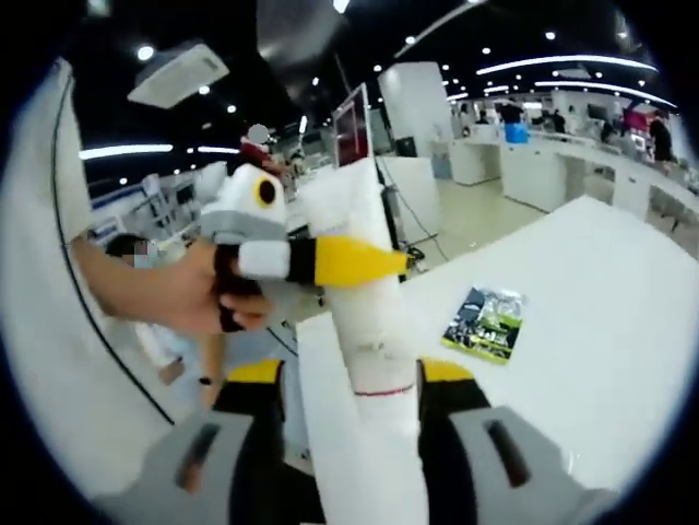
Operator: Give me the depth of point (326, 343). Measure in m. Format: JSON
Robot: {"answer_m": 0.39}
Operator: depth of point (308, 374)
Measure in m. Format: JSON
Robot: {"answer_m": 0.34}
Operator: Depth of point (516, 195) from the viewer in m? Format: JSON
Robot: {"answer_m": 2.17}
Operator: For this image, determine the depth of point (413, 78). Measure in m. Format: JSON
Robot: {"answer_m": 3.22}
Operator: What's the as-the-crow-flies distance from point (516, 195) to point (326, 343) in m? Format: JSON
Robot: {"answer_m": 2.87}
Operator: Looking at this photo, what's the depth of point (508, 156) in m? Format: JSON
Robot: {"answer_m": 2.02}
Operator: Distance of point (450, 108) from the lens in m? Format: JSON
Robot: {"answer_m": 3.57}
Operator: Camera distance of point (228, 312) in m? Format: JSON
Robot: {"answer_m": 0.18}
